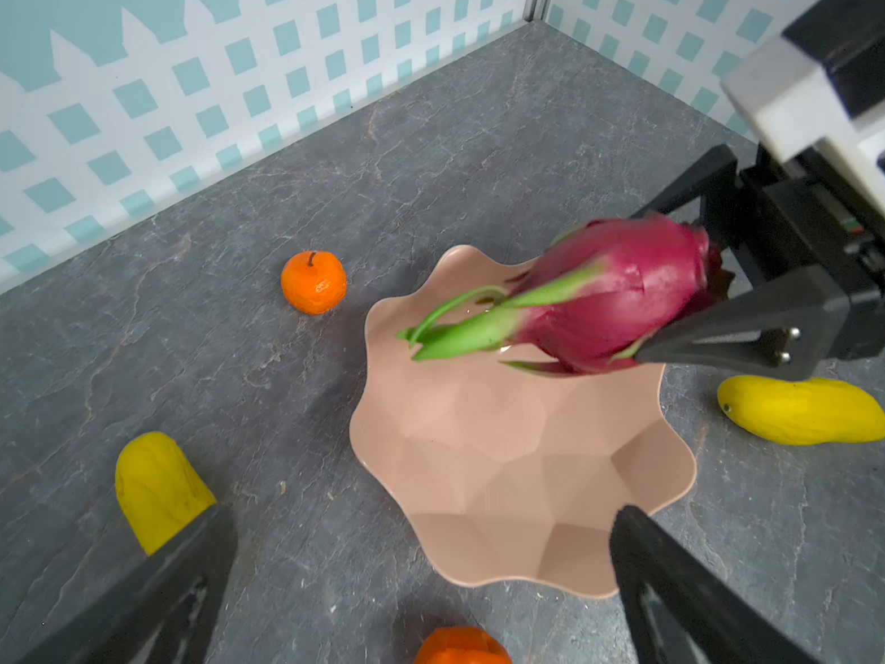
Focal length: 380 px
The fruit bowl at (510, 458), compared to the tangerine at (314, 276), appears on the right side in the image.
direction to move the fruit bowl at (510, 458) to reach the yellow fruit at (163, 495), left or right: left
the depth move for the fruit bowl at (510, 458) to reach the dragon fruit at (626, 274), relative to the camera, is closer
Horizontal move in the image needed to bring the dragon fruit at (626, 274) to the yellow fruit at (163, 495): left.
